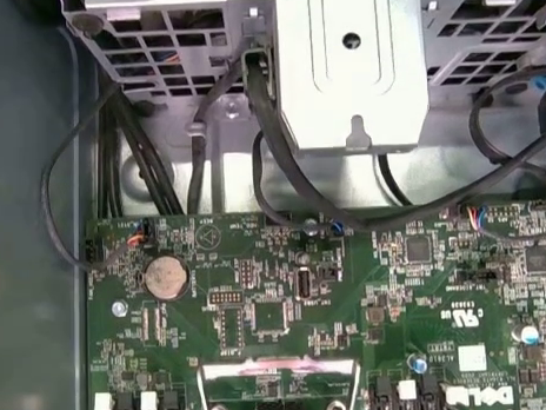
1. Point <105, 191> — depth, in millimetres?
Roughly 244 millimetres from the viewpoint.
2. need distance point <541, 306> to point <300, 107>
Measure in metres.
My estimate is 0.163 metres.
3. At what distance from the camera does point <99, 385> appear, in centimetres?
Close to 21.6 centimetres.
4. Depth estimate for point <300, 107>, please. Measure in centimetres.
I'd say 15.3 centimetres.
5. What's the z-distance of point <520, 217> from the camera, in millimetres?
Close to 233 millimetres.
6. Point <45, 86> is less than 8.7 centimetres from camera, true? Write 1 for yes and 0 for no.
0
